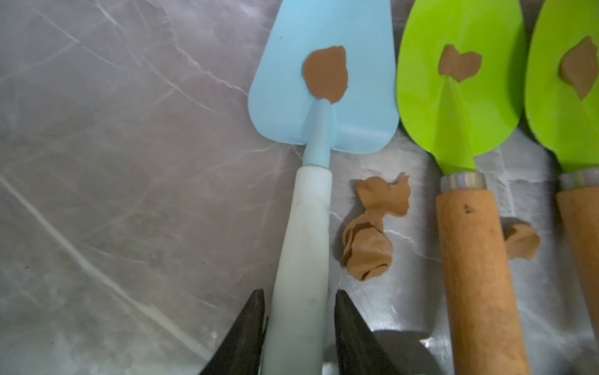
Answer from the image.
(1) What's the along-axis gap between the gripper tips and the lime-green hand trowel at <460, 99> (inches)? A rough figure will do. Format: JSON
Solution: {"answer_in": 2}
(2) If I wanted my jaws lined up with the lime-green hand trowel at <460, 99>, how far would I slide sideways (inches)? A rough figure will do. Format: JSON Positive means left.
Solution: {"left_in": -3}
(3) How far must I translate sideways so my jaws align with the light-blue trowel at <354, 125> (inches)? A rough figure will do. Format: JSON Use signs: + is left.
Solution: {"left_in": -1}
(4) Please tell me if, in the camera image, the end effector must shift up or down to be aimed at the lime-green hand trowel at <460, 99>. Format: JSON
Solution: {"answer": "up"}
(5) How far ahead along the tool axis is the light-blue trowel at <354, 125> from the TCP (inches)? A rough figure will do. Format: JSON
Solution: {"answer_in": 2}
